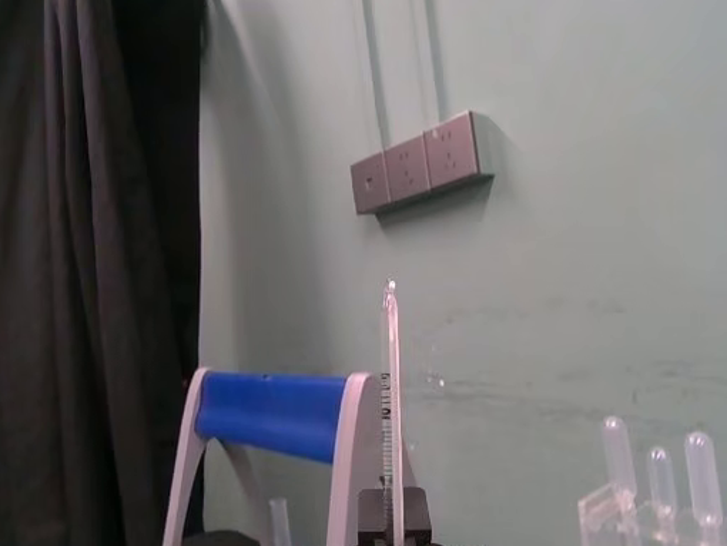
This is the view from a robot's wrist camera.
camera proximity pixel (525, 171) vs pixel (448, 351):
Pixel (525, 171).
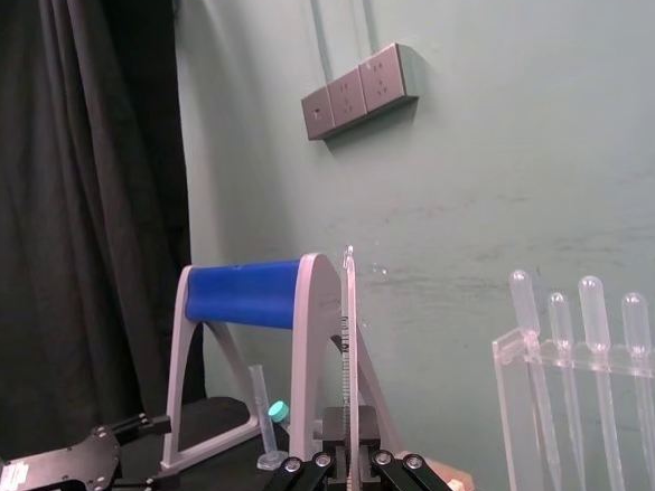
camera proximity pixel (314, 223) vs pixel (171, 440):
Pixel (171, 440).
